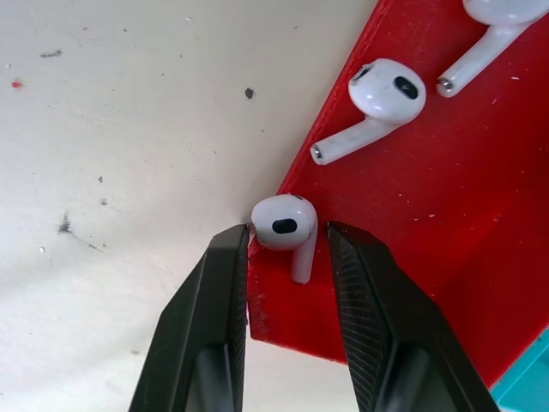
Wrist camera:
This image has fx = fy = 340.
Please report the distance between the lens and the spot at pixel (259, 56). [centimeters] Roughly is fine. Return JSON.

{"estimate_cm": 9}

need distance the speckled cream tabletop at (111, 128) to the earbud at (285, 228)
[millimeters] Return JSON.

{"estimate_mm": 55}

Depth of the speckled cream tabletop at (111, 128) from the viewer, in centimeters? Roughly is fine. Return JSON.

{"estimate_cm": 9}

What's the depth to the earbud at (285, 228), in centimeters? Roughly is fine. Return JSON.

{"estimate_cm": 9}

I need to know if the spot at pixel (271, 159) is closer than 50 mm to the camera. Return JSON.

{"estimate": false}

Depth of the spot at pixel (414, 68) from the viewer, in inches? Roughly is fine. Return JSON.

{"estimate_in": 4}

